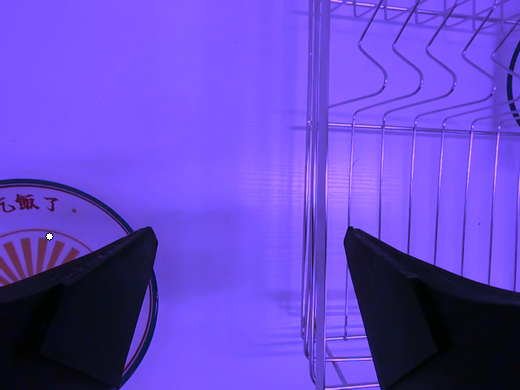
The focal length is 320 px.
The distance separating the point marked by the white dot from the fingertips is 205 mm.
